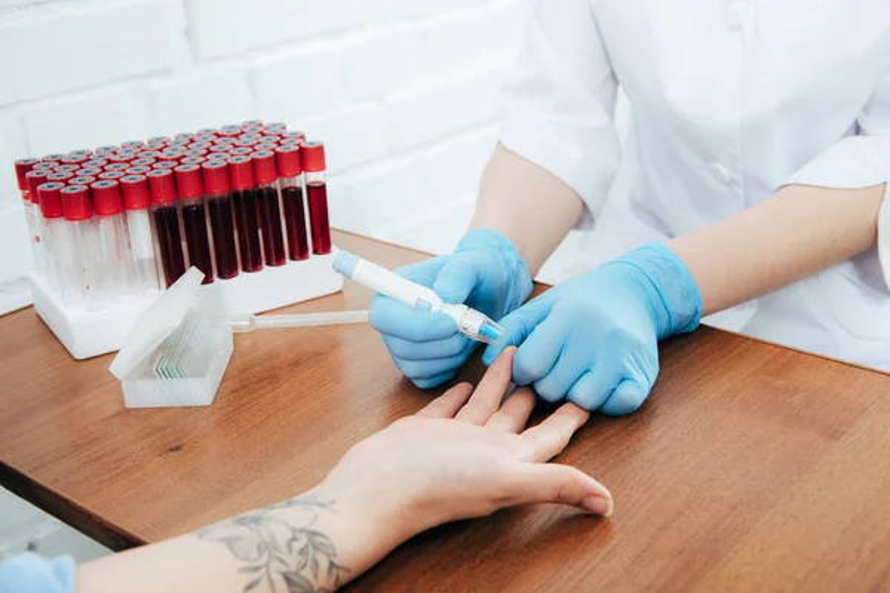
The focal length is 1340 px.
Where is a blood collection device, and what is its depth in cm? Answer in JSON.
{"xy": [417, 297], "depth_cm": 79.2}
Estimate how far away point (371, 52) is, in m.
1.145
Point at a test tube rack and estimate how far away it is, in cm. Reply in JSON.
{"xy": [209, 297], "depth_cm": 86.8}
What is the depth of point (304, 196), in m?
0.910
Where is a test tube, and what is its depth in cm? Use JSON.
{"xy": [166, 224], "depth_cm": 84.6}
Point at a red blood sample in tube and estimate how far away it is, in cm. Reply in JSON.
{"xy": [221, 218], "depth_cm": 86.0}
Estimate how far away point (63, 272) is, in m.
0.844
